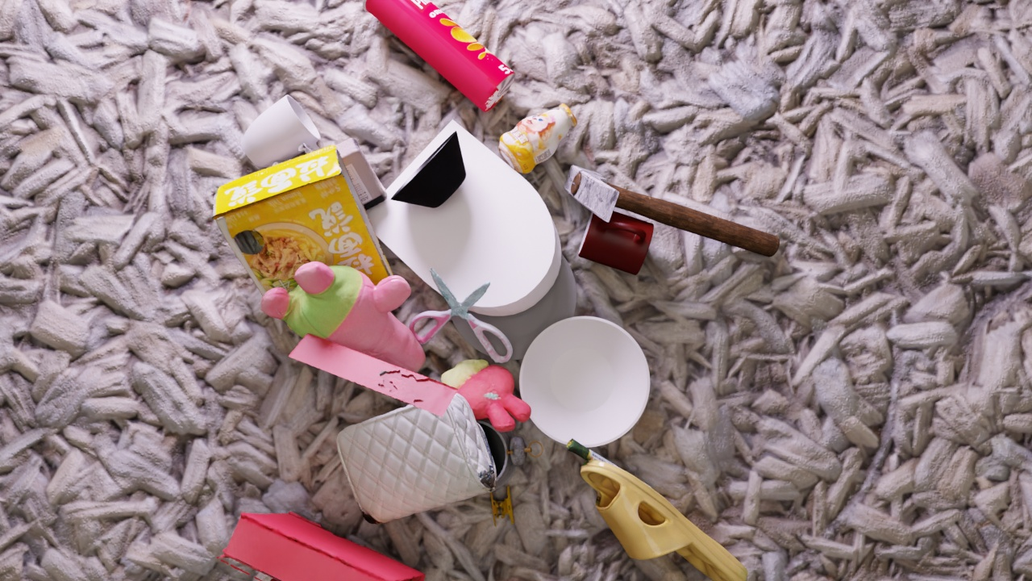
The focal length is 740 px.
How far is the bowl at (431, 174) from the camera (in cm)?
97.1
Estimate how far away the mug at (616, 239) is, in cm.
98.1
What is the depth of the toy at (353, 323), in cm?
95.2
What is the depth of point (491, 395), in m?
0.958
